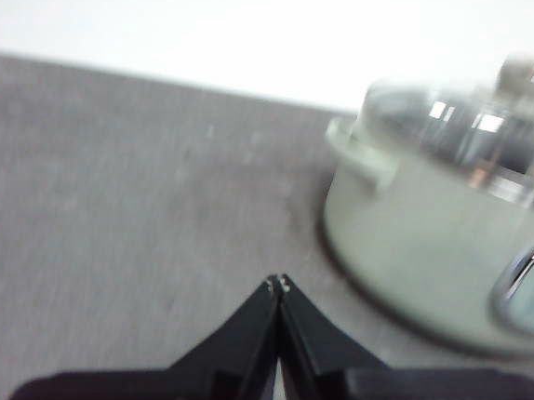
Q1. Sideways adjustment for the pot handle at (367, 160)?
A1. Right: 2.5 in

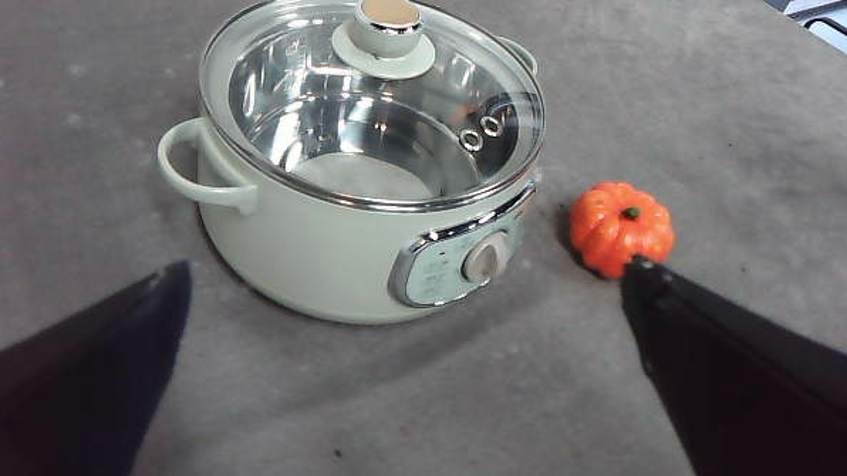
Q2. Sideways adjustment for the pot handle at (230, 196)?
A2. Left: 4.1 in

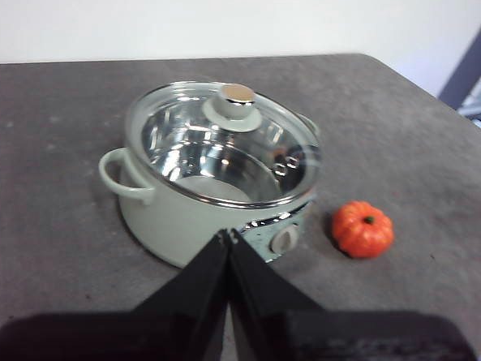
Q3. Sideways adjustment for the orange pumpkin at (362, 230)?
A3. Right: 7.1 in

